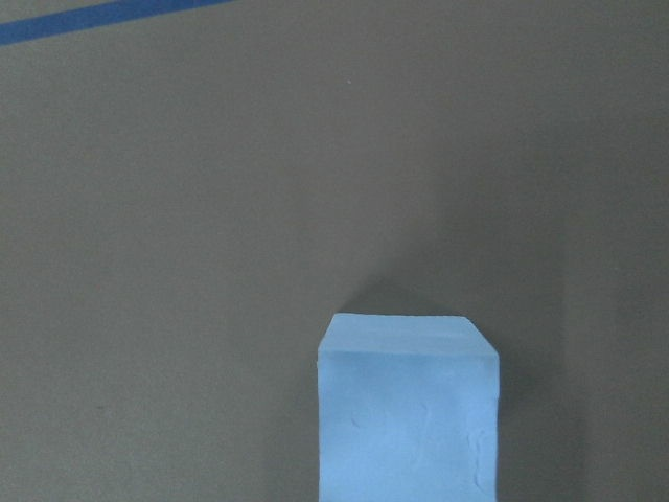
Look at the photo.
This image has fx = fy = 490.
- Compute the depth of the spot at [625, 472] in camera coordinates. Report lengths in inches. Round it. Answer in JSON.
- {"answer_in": 8}
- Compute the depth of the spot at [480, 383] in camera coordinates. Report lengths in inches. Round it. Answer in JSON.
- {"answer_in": 5}
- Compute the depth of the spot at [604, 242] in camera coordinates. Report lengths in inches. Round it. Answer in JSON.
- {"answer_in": 8}
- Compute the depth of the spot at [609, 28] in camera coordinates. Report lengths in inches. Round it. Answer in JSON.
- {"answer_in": 7}
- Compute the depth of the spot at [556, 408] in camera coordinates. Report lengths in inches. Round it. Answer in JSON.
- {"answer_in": 8}
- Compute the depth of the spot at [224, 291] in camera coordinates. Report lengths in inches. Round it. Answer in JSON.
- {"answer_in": 8}
